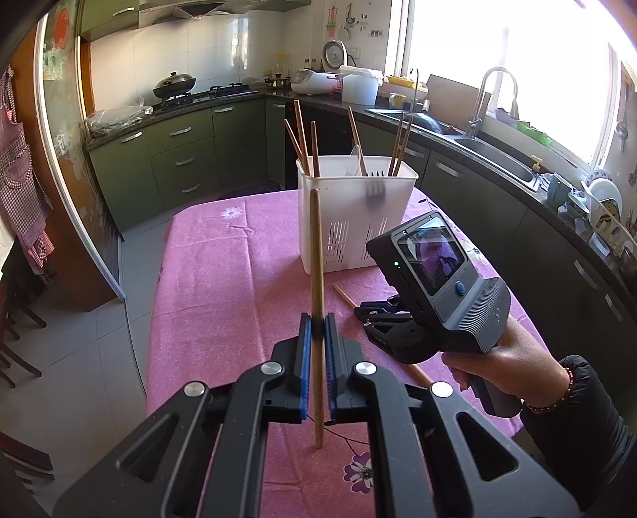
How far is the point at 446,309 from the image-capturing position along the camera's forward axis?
156 millimetres

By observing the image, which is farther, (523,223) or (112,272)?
(112,272)

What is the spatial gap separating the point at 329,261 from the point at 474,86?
134.6 centimetres

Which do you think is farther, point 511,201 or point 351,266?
point 511,201

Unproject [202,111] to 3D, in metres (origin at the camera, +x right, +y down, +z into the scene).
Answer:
(-0.746, -0.976, 1.256)

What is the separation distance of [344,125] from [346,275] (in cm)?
95.2

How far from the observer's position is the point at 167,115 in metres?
1.12

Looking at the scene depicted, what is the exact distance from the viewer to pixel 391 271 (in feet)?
0.58

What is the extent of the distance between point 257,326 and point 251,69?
7.535ft

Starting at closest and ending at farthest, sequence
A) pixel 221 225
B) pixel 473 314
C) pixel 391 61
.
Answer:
pixel 473 314, pixel 221 225, pixel 391 61

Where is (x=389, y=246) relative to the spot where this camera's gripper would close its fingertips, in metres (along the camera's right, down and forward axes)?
(0.053, -0.046, 0.040)

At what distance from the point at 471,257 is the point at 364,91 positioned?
44.47 inches

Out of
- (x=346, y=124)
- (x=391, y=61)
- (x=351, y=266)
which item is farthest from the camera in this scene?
(x=391, y=61)

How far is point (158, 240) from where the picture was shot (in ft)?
4.75

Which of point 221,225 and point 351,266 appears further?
point 221,225

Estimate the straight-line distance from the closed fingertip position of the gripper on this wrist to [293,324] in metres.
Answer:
0.18

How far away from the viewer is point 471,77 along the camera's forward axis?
90.3 cm

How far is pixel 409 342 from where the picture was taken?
17.1 cm

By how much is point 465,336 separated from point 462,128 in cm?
129.1

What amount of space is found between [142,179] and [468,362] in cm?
181.7

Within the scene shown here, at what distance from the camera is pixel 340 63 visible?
1.22 metres

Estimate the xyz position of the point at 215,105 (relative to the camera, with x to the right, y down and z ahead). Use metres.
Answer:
(-0.669, -1.029, 1.283)

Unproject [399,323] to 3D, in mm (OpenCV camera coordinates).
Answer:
(75, 56, 207)

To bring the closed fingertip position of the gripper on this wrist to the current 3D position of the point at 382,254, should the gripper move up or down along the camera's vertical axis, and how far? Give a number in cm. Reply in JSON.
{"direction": "up", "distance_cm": 4.0}

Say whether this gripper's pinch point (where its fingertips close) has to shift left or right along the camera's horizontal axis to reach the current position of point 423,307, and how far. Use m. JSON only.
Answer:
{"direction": "right", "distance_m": 0.077}

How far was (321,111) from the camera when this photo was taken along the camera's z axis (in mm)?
1110

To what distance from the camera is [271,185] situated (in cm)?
192.3
